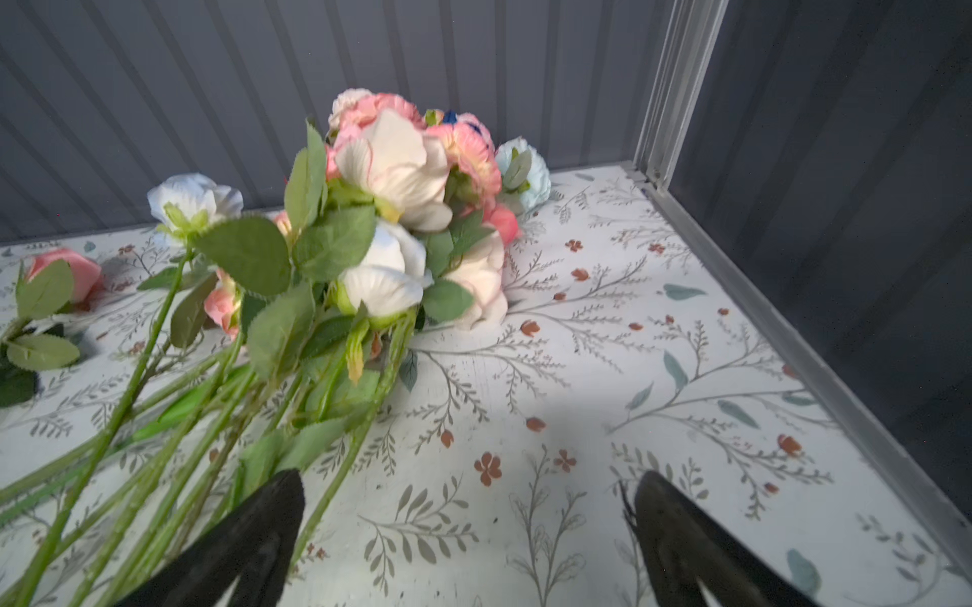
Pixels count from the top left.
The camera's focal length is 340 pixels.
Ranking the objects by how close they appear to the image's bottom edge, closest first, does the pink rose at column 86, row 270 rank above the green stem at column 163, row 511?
no
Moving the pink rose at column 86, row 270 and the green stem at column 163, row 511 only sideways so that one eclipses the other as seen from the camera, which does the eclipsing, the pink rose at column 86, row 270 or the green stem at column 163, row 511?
the green stem
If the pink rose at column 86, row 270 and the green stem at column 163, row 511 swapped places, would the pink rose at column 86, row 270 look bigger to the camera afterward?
yes
